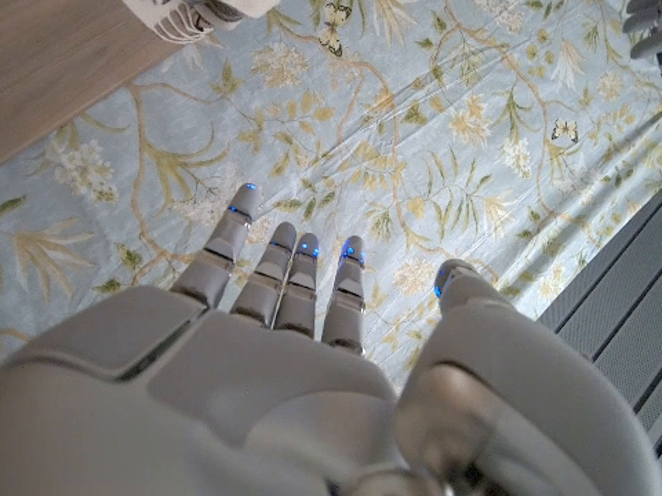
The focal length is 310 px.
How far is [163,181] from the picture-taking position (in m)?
0.472

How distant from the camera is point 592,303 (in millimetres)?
1509

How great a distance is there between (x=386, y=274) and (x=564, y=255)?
48.0 cm

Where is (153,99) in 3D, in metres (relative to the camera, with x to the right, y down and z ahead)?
(-0.270, -0.208, 0.464)

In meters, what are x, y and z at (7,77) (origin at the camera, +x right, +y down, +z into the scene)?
(-0.325, -0.158, 0.302)

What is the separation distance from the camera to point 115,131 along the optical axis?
44.7 cm

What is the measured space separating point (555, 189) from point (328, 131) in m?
0.566

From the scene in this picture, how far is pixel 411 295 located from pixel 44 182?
62.9 centimetres

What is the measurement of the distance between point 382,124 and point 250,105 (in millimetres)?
245

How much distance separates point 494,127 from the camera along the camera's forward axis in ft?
2.223

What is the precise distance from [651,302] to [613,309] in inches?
5.00

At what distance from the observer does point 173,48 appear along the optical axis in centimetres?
46.1

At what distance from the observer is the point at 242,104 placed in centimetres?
50.7

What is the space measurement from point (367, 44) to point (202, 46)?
28.9cm

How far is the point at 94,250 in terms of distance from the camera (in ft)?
1.456

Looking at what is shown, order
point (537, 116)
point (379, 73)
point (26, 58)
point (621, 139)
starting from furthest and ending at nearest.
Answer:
point (621, 139) > point (537, 116) > point (379, 73) > point (26, 58)

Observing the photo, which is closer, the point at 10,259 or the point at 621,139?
the point at 10,259

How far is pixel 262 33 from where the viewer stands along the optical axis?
515 mm

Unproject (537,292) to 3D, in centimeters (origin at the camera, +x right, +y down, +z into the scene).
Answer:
(48.3, 9.9, 73.4)

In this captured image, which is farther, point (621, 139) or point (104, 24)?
point (621, 139)

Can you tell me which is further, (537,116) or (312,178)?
(537,116)

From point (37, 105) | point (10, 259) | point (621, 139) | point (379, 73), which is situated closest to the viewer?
point (37, 105)

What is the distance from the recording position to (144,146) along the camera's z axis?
0.462 m
